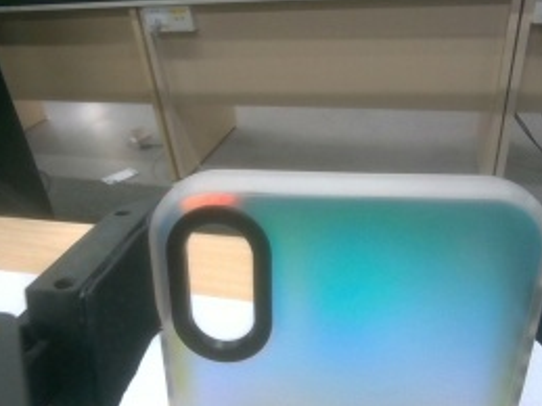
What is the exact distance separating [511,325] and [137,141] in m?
2.272

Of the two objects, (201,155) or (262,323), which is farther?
(201,155)

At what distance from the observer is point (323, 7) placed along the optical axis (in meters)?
1.342

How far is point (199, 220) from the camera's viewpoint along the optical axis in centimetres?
7.0

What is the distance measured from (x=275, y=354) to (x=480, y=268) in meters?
0.036

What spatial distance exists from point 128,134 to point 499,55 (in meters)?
1.704

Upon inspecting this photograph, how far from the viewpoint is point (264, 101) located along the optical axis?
5.204ft

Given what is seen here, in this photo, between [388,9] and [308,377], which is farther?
[388,9]

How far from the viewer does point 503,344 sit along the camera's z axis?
7.5 cm

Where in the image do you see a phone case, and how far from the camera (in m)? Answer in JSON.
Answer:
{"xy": [354, 308], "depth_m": 0.074}

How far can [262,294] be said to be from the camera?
0.241 feet

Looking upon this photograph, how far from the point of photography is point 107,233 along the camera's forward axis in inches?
3.24

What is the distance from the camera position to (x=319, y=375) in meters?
0.079

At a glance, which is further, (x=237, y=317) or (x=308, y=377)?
(x=237, y=317)

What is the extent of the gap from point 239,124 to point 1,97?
46.60 inches

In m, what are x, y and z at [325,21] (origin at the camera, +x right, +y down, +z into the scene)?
(0.167, -0.553, 1.367)

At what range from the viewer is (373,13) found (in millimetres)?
1315

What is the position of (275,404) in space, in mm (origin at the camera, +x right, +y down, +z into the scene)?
(1, 36, 82)
